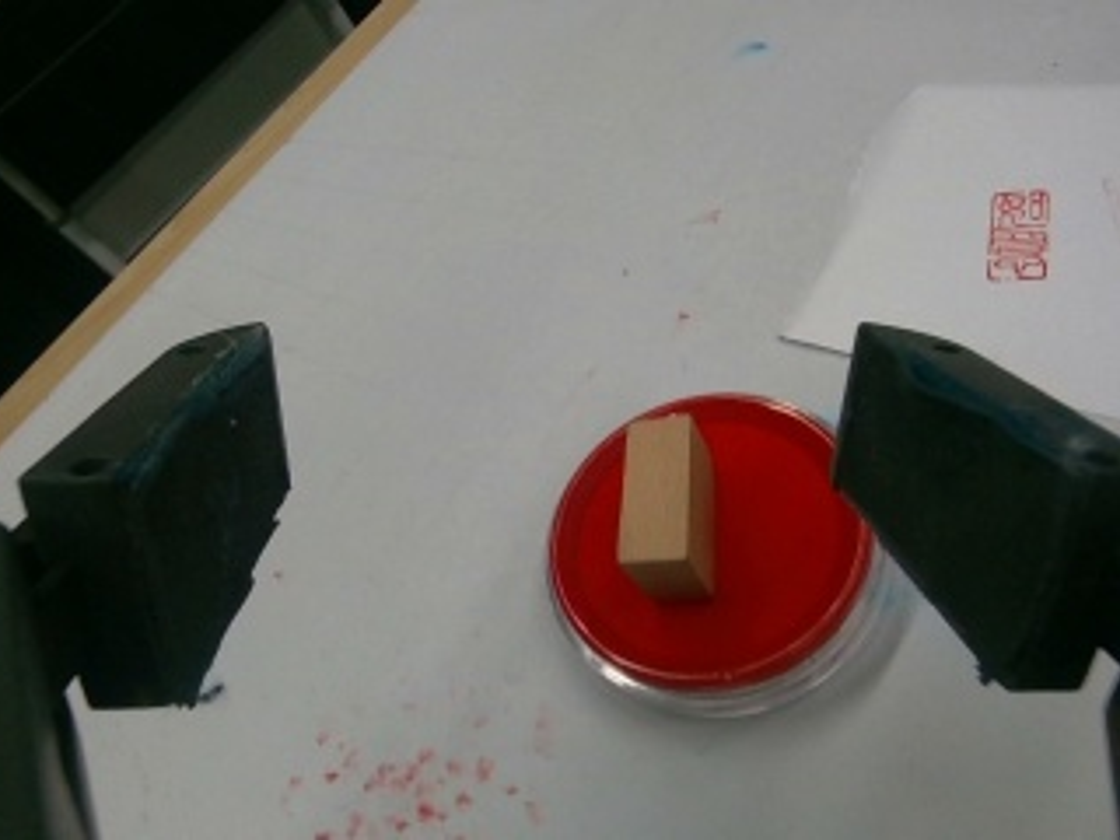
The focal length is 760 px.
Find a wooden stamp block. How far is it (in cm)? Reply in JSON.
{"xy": [663, 509], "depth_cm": 15.8}
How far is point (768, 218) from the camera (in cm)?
24.5
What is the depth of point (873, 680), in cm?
15.8
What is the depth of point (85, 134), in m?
1.51
